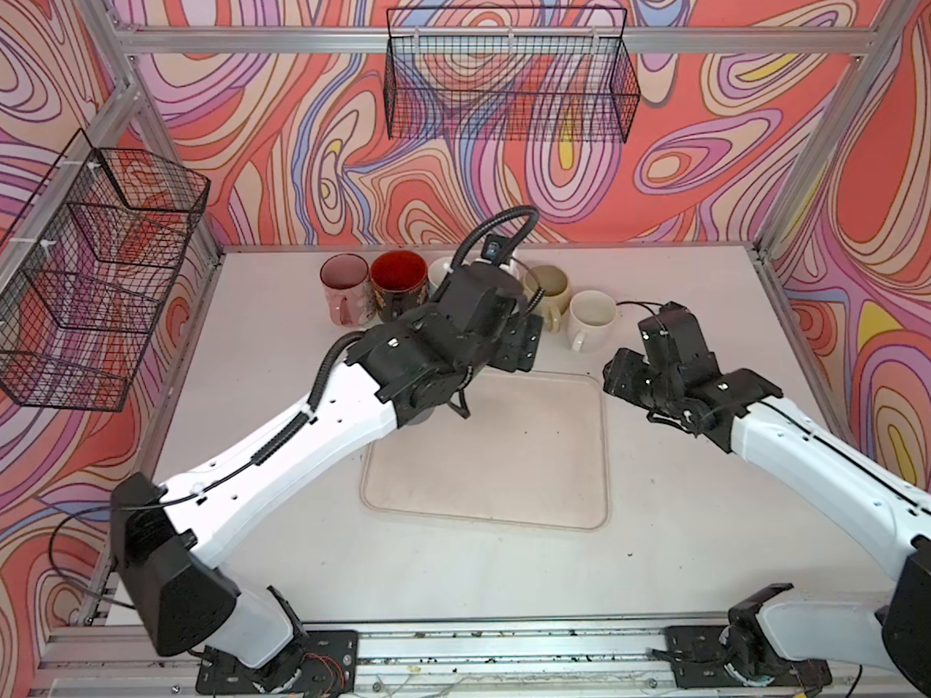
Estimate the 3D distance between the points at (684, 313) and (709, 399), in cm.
11.3
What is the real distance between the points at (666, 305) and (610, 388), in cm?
13.8
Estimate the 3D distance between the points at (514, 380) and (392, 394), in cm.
57.0
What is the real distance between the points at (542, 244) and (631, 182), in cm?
22.8
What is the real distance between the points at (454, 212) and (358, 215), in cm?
20.1
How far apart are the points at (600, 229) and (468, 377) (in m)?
0.78
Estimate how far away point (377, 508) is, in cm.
87.2
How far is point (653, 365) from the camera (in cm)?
68.4
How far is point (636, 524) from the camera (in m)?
0.87
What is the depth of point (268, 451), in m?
0.44
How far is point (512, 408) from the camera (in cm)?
99.5
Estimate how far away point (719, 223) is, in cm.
123.8
